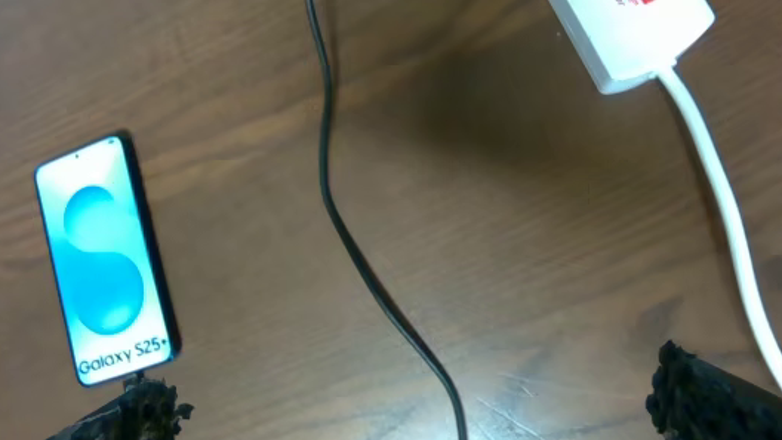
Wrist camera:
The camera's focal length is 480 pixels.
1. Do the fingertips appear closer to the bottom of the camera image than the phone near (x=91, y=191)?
Yes.
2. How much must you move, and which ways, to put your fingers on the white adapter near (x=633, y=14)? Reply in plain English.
12.7 cm to the right, 7.3 cm up and 21.2 cm forward to reach the white adapter near (x=633, y=14).
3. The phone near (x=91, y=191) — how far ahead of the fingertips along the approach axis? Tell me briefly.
Roughly 23.0 cm.
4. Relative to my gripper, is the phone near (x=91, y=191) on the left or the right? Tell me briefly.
Should be left.
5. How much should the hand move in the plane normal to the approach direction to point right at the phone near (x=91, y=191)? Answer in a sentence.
In the gripper's own frame, pointing the fingers straight at the phone near (x=91, y=191) calls for a shift of 20.5 cm to the left and 3.6 cm down.
